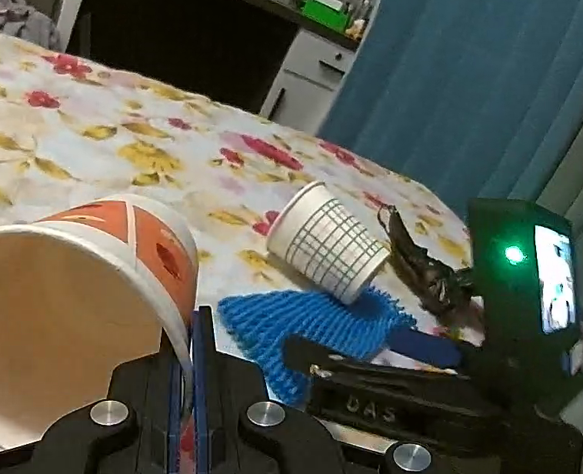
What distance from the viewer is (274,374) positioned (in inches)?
10.14

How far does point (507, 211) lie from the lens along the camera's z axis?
174 millimetres

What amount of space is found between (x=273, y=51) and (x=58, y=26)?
0.710m

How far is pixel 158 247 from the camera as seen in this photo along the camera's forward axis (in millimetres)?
120

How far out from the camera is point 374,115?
4.416 ft

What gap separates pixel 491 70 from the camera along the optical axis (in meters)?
0.973

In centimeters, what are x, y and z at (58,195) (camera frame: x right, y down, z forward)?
(-16.3, -2.8, 30.1)

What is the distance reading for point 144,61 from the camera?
5.105ft

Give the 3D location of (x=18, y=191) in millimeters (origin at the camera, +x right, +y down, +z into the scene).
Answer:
(-184, -30, 279)

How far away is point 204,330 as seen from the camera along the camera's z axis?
4.30 inches

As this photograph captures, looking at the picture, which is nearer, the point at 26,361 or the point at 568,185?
the point at 26,361

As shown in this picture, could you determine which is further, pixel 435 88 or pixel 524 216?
pixel 435 88

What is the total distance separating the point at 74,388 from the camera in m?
0.131

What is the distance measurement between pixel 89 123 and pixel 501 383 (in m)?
0.412

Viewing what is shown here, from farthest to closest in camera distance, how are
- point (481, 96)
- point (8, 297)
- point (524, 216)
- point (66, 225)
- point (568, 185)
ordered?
1. point (481, 96)
2. point (568, 185)
3. point (524, 216)
4. point (8, 297)
5. point (66, 225)

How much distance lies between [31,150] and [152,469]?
1.095 feet

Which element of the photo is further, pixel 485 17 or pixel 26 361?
pixel 485 17

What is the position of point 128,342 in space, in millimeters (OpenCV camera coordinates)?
(-53, 35, 146)

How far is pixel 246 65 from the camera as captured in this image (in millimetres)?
1532

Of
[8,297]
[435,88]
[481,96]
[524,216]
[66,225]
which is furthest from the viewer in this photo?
[435,88]

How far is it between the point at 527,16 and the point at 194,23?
109.1 cm

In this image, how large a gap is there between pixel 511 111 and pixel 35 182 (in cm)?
92.5

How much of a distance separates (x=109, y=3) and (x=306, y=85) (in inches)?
29.85
